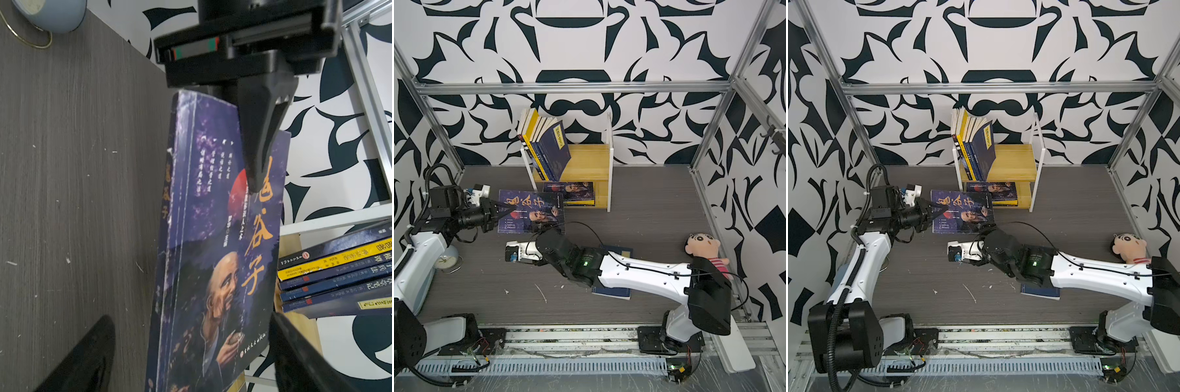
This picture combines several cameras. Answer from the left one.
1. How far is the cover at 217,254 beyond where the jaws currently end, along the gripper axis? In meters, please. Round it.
0.05 m.
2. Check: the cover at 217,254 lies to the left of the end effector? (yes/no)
No.
